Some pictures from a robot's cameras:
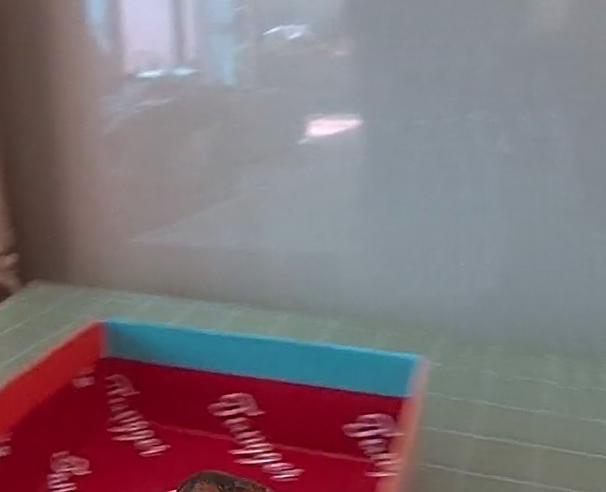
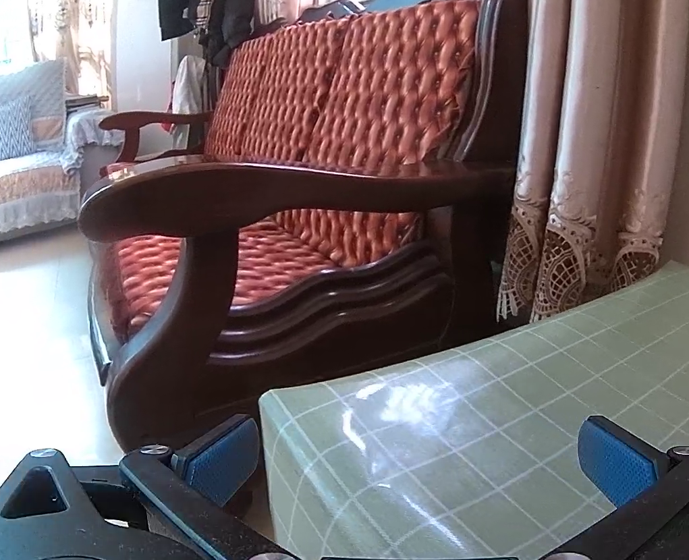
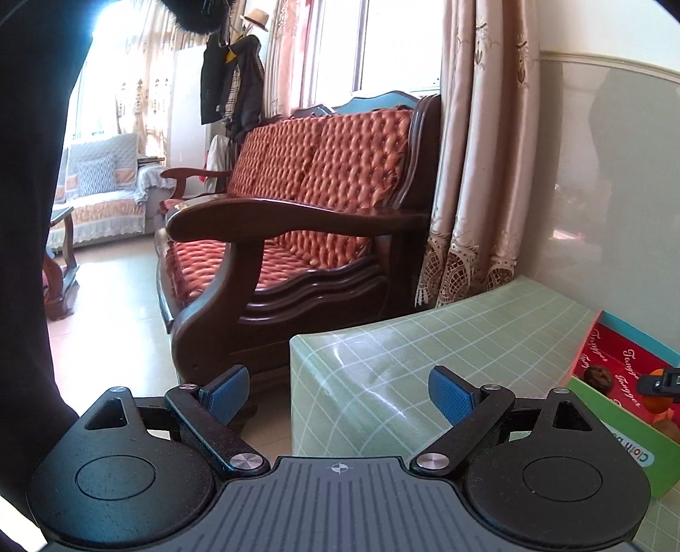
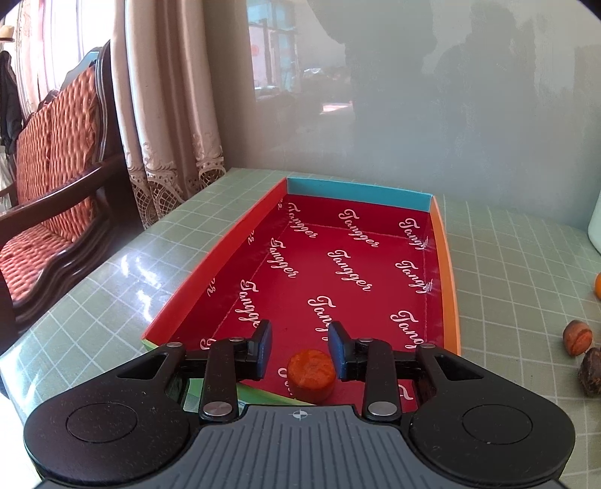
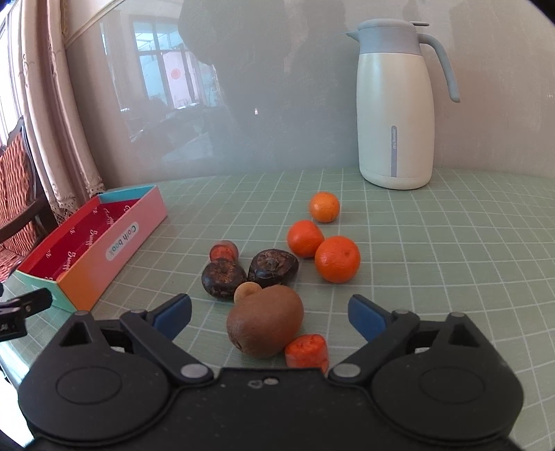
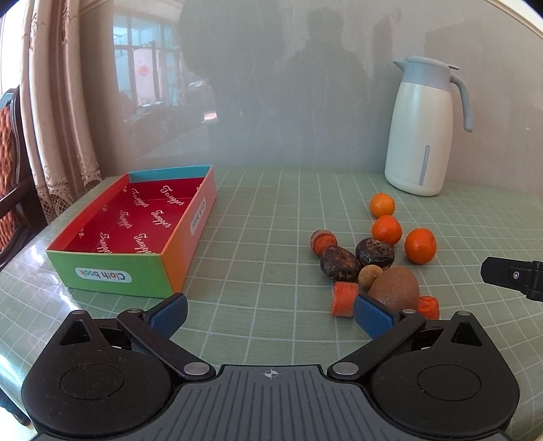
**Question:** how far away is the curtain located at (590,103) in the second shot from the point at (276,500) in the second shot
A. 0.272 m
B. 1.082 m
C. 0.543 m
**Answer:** C.

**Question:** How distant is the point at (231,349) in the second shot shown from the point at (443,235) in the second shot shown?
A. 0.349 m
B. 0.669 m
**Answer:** A.

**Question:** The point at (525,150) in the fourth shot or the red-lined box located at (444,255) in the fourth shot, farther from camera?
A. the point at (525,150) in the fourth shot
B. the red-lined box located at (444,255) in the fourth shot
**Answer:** A.

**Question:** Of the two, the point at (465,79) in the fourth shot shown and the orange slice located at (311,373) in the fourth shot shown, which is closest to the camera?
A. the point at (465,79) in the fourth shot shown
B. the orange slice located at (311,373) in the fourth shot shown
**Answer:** B.

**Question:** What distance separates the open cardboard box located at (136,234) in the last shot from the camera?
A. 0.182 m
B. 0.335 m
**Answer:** B.

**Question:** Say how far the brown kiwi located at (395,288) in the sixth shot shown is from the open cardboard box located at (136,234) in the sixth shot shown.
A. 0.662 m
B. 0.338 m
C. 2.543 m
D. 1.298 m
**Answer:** B.

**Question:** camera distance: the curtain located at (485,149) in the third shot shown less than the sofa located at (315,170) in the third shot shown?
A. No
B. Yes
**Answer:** B.

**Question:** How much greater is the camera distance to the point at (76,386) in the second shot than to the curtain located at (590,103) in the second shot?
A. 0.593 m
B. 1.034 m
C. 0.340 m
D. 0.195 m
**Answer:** A.

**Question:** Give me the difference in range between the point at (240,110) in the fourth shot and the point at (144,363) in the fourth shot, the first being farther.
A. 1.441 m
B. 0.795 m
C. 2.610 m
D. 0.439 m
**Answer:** D.

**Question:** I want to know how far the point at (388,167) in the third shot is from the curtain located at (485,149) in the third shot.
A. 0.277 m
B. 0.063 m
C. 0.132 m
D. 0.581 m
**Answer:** A.

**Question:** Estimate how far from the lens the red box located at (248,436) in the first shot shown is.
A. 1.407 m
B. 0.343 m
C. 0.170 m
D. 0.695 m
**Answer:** B.

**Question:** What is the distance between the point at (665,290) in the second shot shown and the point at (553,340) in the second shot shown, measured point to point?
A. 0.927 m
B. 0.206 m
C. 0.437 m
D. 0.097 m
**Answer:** B.

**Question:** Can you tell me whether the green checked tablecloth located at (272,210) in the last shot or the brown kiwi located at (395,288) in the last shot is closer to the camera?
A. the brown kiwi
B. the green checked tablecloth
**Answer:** A.

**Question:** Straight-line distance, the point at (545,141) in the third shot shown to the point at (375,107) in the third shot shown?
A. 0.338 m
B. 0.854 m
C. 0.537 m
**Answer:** C.

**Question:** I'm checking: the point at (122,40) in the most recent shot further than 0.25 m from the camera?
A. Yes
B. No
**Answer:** A.

